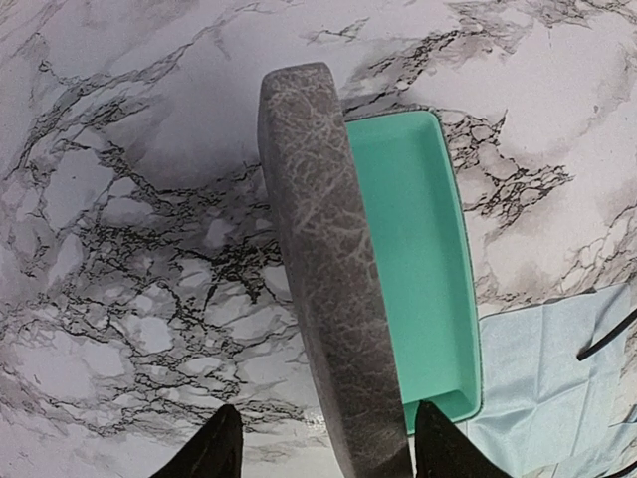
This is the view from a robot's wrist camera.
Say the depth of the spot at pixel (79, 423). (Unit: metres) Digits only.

0.170

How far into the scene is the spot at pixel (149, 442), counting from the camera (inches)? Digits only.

6.7

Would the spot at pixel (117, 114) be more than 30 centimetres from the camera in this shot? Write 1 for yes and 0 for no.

0

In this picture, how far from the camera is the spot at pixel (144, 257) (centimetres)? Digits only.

16.0

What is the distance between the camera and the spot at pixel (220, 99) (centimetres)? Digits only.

15.4

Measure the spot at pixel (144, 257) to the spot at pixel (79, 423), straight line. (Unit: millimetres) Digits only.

142

